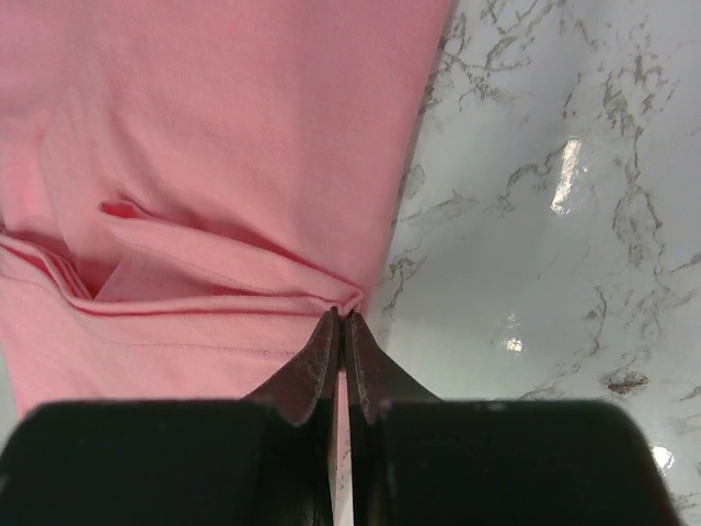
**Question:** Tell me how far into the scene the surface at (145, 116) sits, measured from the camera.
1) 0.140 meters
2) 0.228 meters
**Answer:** 1

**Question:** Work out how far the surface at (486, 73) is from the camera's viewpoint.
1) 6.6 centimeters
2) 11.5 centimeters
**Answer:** 2

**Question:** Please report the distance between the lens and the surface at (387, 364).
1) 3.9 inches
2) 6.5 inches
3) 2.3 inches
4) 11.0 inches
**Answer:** 1

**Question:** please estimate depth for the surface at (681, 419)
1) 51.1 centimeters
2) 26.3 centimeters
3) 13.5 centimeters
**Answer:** 3

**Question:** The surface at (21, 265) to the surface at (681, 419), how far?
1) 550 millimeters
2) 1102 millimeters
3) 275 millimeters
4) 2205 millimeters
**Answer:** 3

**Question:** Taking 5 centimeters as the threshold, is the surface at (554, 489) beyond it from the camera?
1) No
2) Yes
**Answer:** 1

